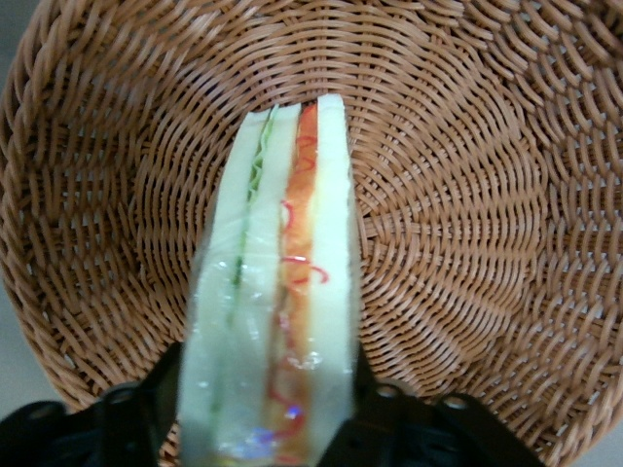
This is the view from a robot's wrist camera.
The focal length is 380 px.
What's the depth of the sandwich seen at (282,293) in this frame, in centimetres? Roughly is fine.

12 centimetres

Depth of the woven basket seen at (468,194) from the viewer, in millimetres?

186 millimetres

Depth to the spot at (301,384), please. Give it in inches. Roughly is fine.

4 inches

